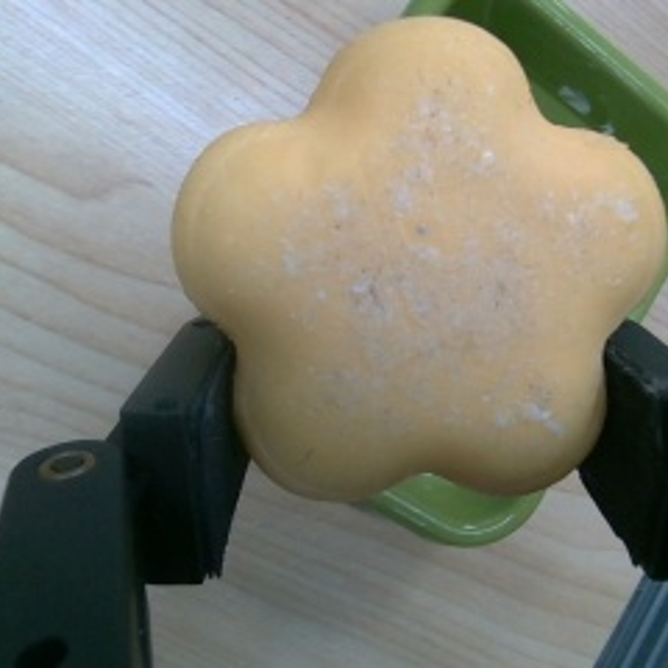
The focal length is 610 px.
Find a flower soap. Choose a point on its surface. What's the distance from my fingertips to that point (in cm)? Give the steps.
Where the fingertips would meet: at (419, 368), depth ≈ 11.2 cm
Flower soap: at (424, 257), depth ≈ 6.9 cm
Forward = object depth - fingertip depth = 6.9 - 11.2 = -4.3 cm
Right of the fingertips ≈ -0.3 cm
Down from the fingertips ≈ -1.5 cm
Total distance = √(forward² + right² + down²) = √((-4.3)² + (-0.3)² + (-1.5)²) = 4.6 cm
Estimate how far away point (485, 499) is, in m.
0.16
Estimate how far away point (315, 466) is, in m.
0.07
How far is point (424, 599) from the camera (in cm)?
18.4
